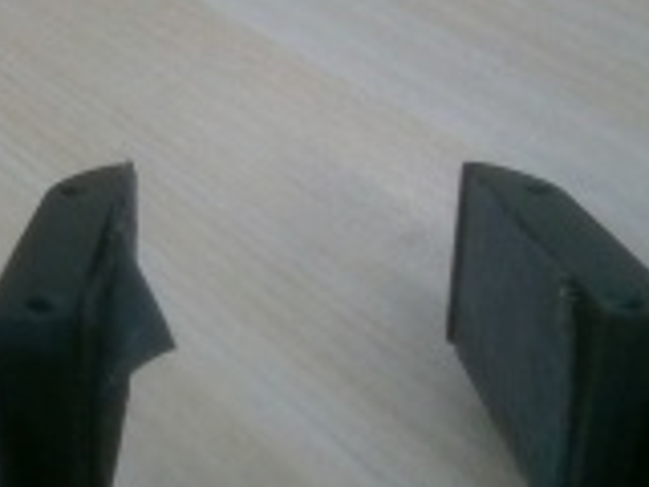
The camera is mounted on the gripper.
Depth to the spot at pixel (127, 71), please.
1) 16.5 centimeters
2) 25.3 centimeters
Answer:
1)
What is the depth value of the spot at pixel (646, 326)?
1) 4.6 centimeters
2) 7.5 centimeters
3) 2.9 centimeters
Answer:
2)
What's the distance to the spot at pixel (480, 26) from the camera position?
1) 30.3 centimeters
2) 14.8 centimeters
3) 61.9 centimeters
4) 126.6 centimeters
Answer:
2)
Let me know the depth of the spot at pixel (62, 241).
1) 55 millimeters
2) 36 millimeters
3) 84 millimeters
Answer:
3)
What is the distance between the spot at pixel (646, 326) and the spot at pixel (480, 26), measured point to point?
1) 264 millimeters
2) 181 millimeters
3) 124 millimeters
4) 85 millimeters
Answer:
4)
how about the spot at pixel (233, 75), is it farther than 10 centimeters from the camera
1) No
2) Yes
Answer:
2)
